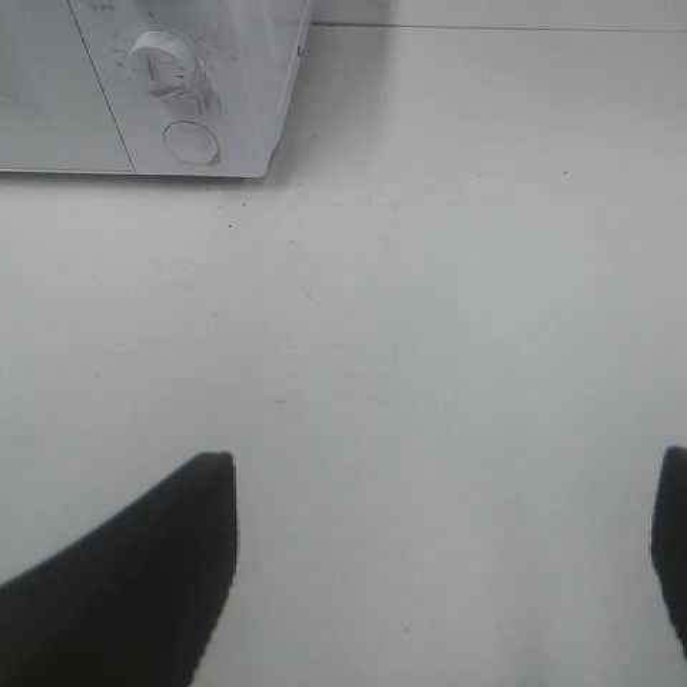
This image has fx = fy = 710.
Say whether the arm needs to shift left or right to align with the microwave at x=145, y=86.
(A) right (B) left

(B)

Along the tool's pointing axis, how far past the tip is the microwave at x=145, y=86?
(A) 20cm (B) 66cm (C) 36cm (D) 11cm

(C)

